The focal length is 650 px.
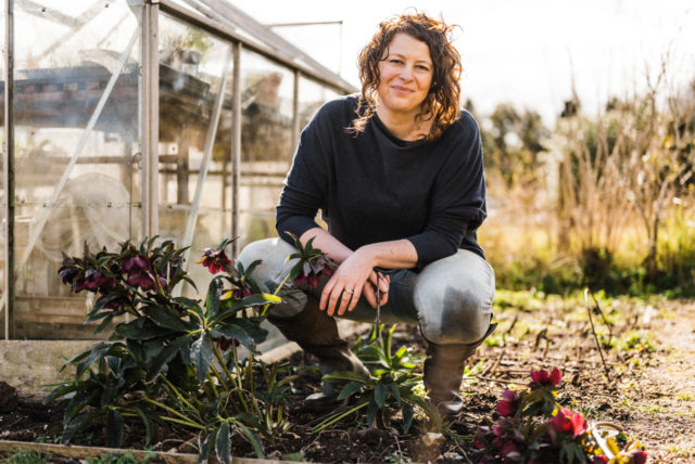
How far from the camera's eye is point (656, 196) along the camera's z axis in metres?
5.56

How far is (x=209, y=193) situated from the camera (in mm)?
3076

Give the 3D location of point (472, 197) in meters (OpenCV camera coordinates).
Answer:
(0.40, -0.11, 2.07)

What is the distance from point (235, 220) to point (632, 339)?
207 centimetres

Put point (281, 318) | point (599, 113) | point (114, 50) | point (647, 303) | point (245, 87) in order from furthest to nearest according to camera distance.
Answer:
point (599, 113) → point (647, 303) → point (245, 87) → point (114, 50) → point (281, 318)

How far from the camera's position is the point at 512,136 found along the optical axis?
24938 mm

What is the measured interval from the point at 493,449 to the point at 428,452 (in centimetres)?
23

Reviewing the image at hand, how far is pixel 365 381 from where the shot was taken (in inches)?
74.2

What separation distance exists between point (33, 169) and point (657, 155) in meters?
4.65

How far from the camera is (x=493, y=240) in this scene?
255 inches

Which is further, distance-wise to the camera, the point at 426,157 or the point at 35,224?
the point at 35,224

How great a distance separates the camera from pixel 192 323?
1.66 m

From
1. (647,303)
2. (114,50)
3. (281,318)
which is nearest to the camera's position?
(281,318)

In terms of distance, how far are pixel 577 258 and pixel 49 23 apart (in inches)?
184

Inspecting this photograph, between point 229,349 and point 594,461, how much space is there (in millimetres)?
1095

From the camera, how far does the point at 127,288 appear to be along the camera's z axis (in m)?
1.64

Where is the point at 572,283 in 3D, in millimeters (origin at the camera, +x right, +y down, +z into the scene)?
(1956, 448, 5621)

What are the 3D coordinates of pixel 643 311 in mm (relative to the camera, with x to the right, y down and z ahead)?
(1944, 524, 4254)

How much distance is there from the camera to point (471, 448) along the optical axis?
170 centimetres

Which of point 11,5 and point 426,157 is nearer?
point 426,157

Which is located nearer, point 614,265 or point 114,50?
point 114,50

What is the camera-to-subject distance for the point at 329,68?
460cm

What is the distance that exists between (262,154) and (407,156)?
64.1 inches
